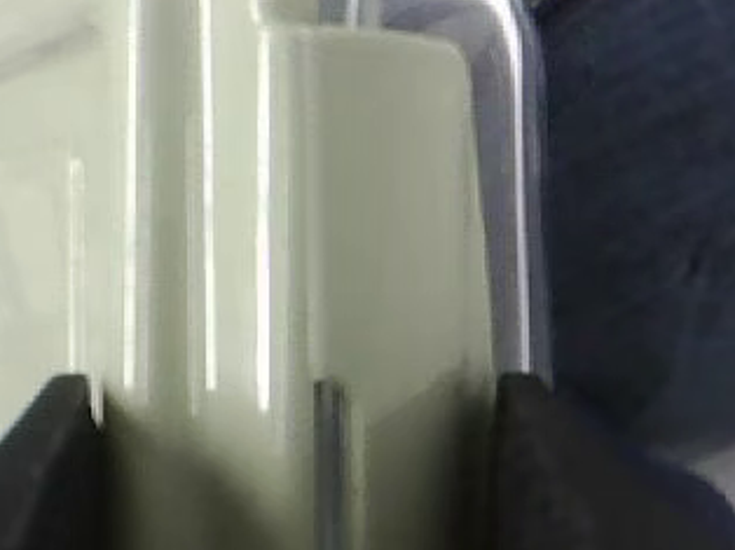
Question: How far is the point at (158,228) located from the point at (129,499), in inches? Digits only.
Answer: 1

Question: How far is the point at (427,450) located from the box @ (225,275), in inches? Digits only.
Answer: 1

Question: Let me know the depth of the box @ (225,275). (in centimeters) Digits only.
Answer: 9

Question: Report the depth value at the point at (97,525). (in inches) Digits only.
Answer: 4

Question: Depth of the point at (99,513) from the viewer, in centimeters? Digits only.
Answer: 10

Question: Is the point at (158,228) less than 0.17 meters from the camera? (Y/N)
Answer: Y

